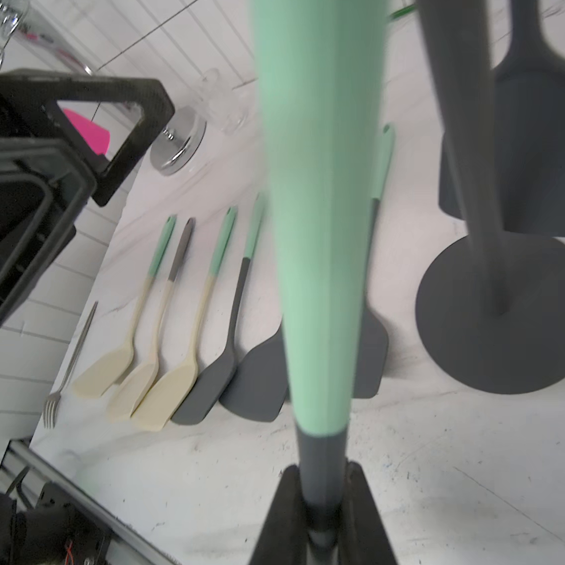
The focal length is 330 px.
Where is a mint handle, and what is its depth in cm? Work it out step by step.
Position in the image: (169, 224)
Edge pixels: (149, 277), (173, 214)
Apparent size = √((173 - 149)² + (277 - 214)²) = 67 px
Real size ≈ 11.5 cm
Depth = focal length · real size / apparent size = 330 · 11.5 / 67 = 56.6 cm
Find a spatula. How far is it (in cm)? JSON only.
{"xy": [106, 370], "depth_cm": 52.6}
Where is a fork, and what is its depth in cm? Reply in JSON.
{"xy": [50, 409], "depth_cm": 61.7}
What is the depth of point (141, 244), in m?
0.657
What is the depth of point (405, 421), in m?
0.299
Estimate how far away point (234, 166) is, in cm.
57.8
